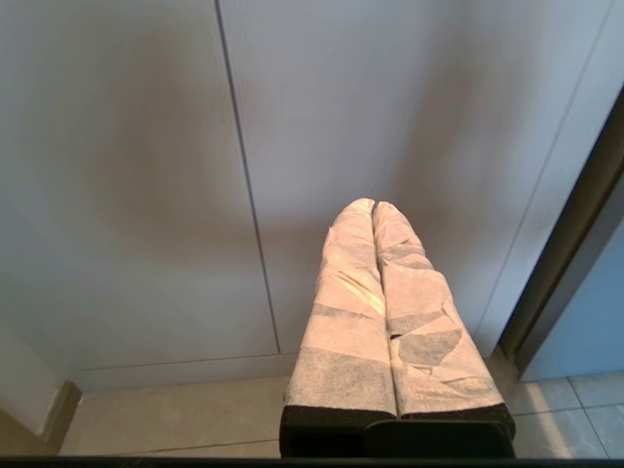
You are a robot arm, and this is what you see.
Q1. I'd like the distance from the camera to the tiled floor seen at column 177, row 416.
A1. 96.0 centimeters

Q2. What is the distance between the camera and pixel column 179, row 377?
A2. 99.0 centimeters

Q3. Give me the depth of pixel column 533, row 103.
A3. 55.9 centimeters

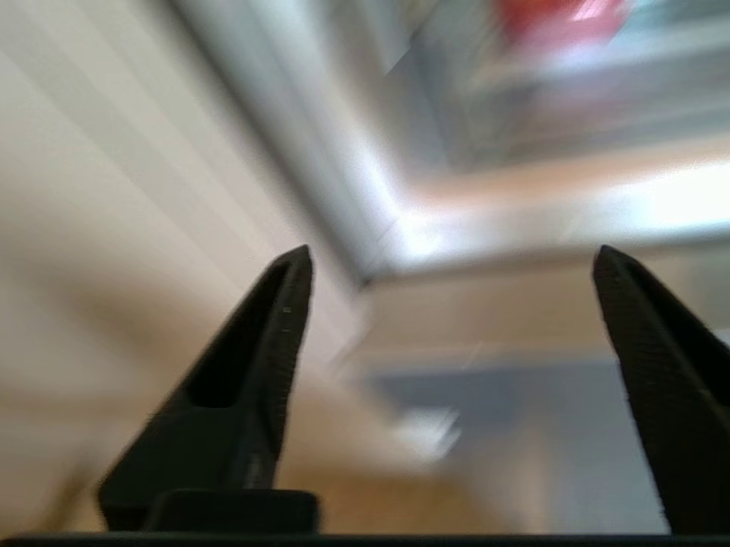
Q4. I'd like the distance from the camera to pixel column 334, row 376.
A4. 28.2 centimeters

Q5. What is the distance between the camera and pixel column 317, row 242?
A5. 28.7 centimeters

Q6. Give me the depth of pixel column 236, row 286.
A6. 36.4 centimeters

